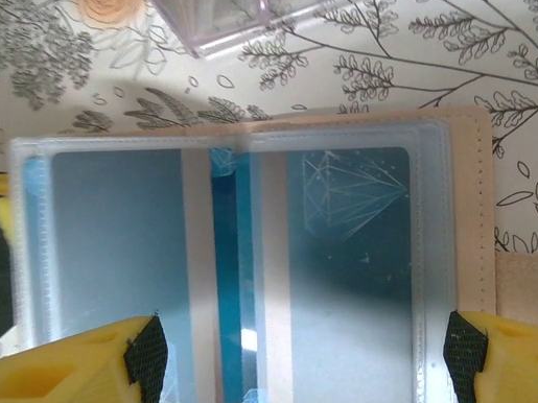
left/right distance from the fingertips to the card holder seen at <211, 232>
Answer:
Best guess: 2.9 centimetres left.
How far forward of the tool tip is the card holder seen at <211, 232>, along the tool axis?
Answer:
About 3.9 centimetres, forward only.
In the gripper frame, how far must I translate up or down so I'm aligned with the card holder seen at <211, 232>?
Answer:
Go 0.2 centimetres up.
